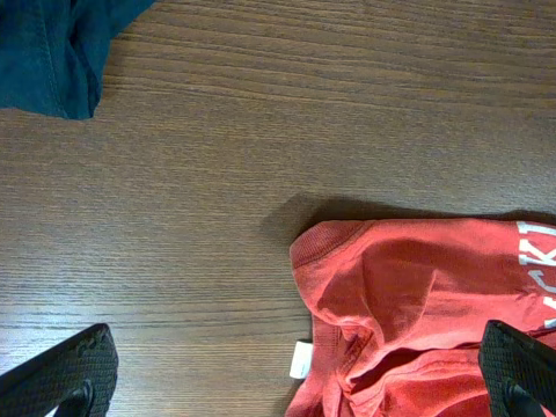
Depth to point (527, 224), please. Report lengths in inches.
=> About 9.9 inches.
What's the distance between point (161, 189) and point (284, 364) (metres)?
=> 0.161 metres
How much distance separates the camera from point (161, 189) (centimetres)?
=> 24.1 centimetres or so.
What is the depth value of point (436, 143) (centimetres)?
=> Approximately 23.9 centimetres.
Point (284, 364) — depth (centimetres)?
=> Looks like 28.9 centimetres.
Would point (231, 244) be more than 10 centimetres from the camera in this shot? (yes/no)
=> yes
